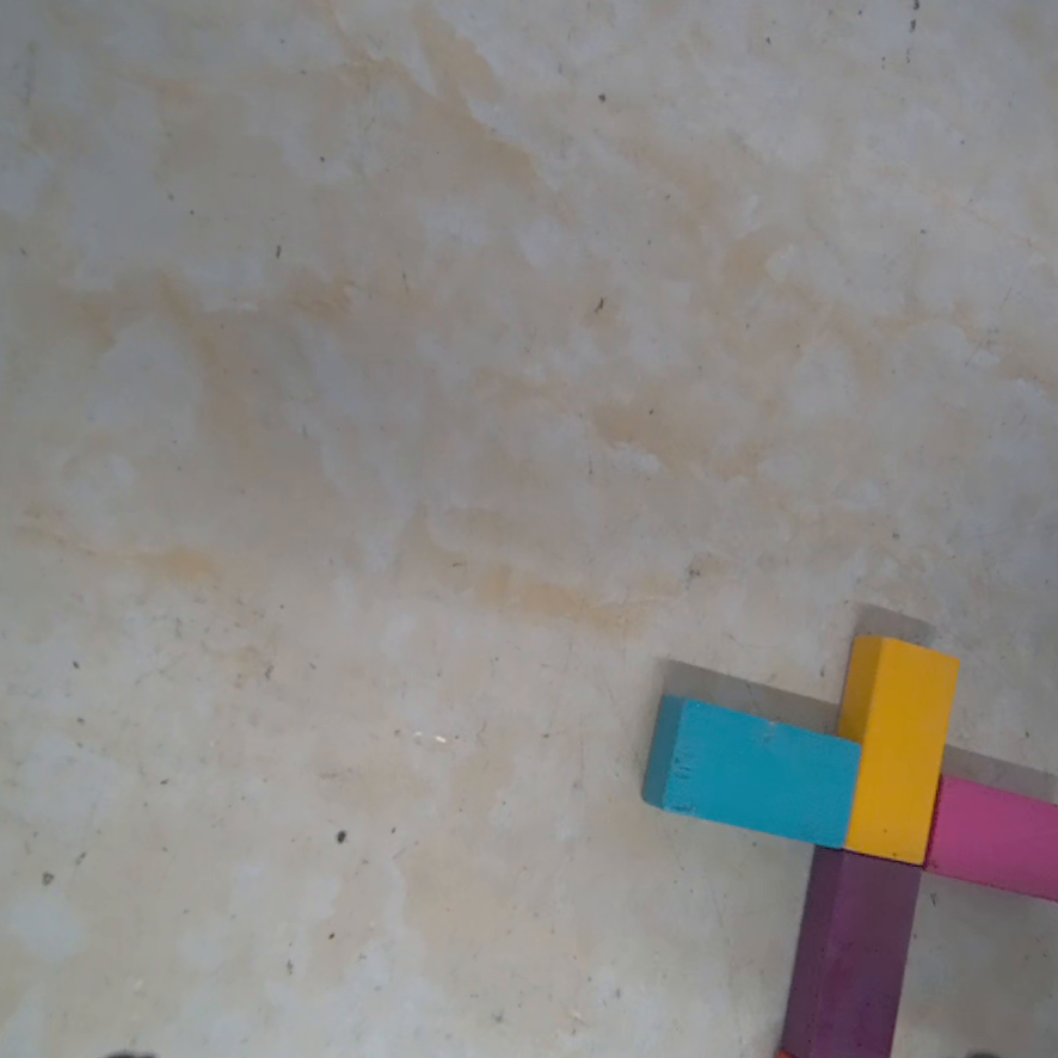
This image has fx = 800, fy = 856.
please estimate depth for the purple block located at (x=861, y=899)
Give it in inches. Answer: Around 9.2in
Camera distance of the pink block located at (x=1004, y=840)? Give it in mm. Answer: Around 247mm
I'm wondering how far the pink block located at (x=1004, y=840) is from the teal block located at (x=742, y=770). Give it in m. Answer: Around 0.094m
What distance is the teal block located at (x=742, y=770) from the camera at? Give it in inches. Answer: Around 8.7in
